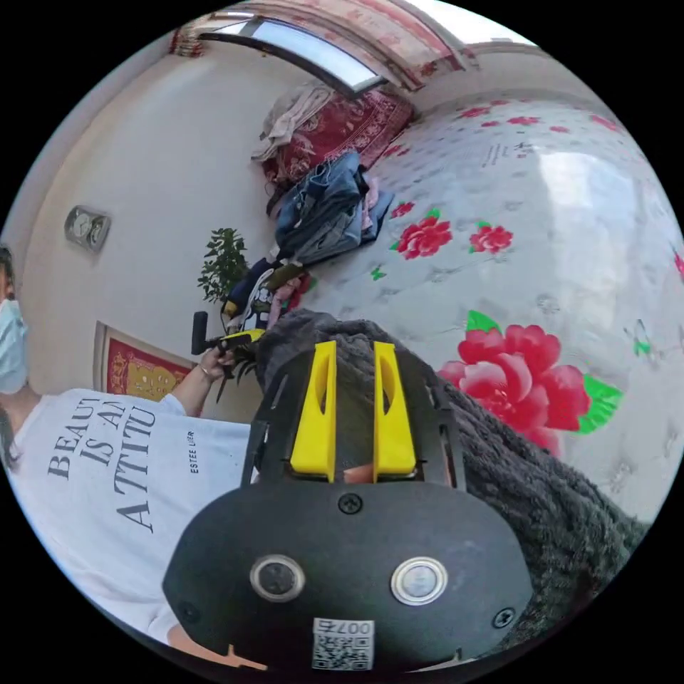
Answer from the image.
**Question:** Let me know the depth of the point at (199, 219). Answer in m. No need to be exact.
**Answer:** 1.00 m

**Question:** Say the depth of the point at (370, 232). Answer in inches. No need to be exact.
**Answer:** 21 in

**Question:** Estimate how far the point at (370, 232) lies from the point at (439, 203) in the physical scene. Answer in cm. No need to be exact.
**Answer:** 21 cm

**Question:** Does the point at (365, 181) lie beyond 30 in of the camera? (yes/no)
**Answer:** no

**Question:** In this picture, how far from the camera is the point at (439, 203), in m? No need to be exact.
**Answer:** 0.41 m

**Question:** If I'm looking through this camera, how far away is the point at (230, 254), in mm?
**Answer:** 940 mm

